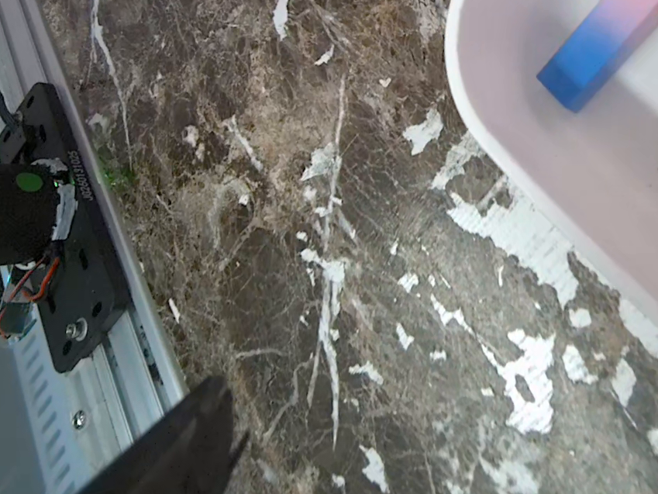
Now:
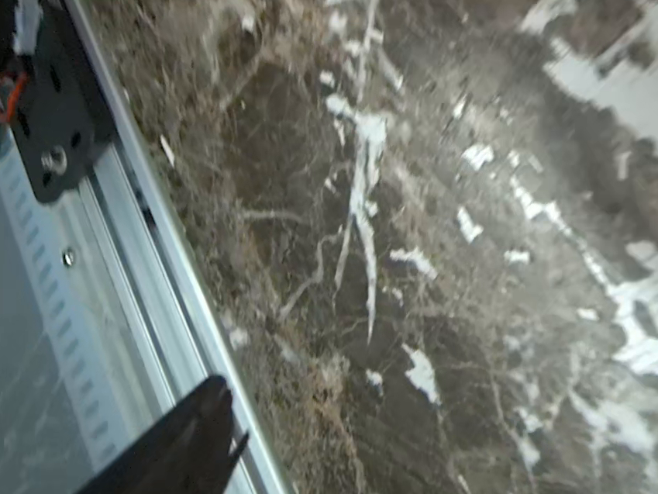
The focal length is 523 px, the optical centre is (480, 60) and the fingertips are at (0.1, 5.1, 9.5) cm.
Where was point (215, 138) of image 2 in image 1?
[214, 294]
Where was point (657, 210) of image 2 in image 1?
[523, 305]
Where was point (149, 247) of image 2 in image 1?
[152, 399]
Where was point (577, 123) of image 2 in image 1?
[470, 250]
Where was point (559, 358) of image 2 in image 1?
[471, 432]
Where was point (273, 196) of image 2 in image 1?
[260, 336]
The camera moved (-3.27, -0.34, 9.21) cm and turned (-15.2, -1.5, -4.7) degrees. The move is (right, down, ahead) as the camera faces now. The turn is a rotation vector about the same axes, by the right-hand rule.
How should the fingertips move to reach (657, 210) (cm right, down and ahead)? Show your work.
Match in image 1: (523, 305)
Lens distortion: small
Corrected for the turn = (523, 305) rotated by (15.2, 1.5, 4.7) degrees = (520, 155)
Shift in x = 520 - 657 = -137 px
Pixels from centre = 520 - 480 = 40 px
Depth = (focal length * move right - pixels from centre * move ahead) / shift = (523 * (-3.27) - 40 * 9.21) / (-137) = (-1710.21 - 368.4) / (-137) = -2078.61 / (-137) = 15.2 cm
Right of the camera ~ 5.1 cm
Down from the camera ~ 4.1 cm
From the fingertips = (right, down, depth) - fingertips = (5.1, 4.1, 15.2) - (0.1, 5.1, 9.5) = (5.0, -1.0, 5.7) cm
Between the fingers? no
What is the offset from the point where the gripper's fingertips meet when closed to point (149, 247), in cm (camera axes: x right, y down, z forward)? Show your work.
Match in image 1: (152, 399)
Lens distortion: small, but non-square pixels can throw off triangulation
Depth ~ 26.1 cm
Right of the camera ~ -16.6 cm
Down from the camera ~ 8.7 cm
From the fingertips = (right, down, depth) - fingertips = (-16.6, 8.7, 26.1) - (0.1, 5.1, 9.5) = (-16.7, 3.6, 16.6) cm
Between the fingers? no
